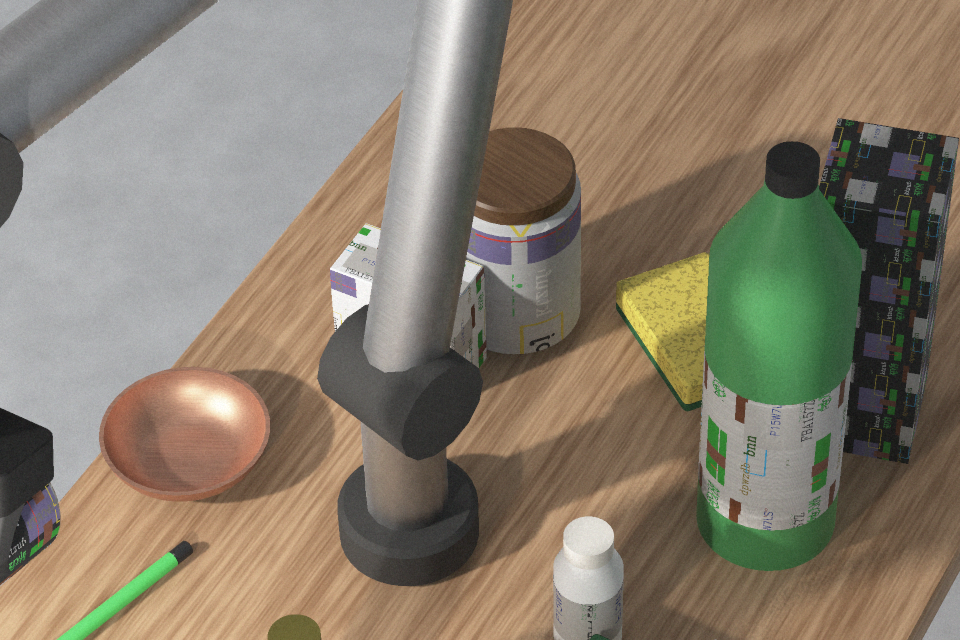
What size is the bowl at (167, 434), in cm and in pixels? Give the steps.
True span ~ 10.8 cm
Endpoints: (99, 434), (268, 434)
Apparent span = 268 - 99 = 169 px
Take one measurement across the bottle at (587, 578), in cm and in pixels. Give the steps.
True span ~ 4.1 cm
Endpoints: (553, 578), (622, 578)
Apparent span = 622 - 553 = 69 px
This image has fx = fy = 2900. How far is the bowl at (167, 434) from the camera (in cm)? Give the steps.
Depth = focal length * true span / apparent span = 2900 * 10.8 / 169 = 185.3 cm
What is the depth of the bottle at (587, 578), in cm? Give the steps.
Depth = focal length * true span / apparent span = 2900 * 4.1 / 69 = 172.3 cm
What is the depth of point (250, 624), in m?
1.789
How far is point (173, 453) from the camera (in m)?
1.882
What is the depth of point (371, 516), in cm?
180.1
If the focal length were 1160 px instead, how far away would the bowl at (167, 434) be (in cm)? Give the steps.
Depth = focal length * true span / apparent span = 1160 * 10.8 / 169 = 74.1 cm
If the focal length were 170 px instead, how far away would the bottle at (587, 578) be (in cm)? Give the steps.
Depth = focal length * true span / apparent span = 170 * 4.1 / 69 = 10.1 cm
